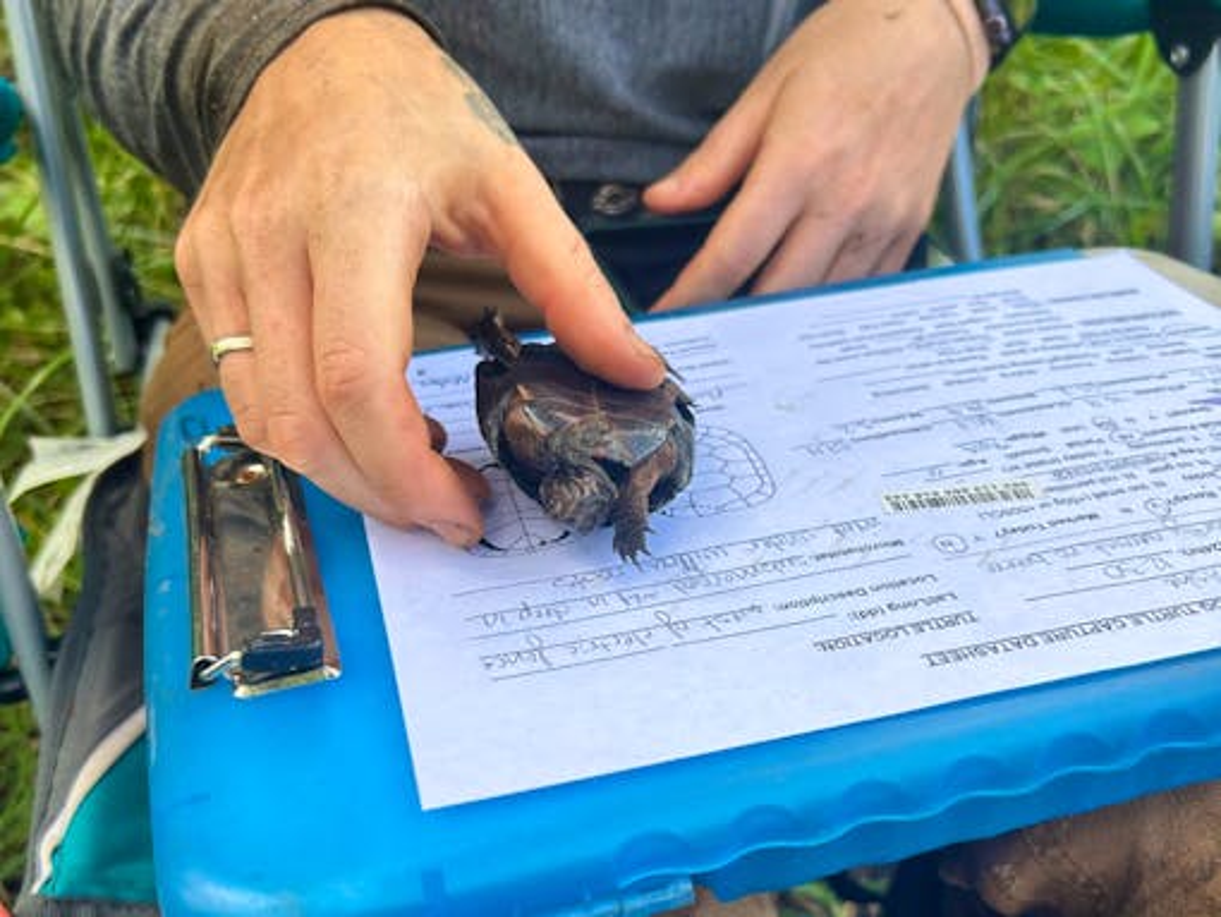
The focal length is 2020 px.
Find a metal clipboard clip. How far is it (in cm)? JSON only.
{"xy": [252, 573], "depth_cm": 65.1}
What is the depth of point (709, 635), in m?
0.62
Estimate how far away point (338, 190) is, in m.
0.65
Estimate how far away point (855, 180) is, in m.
0.84
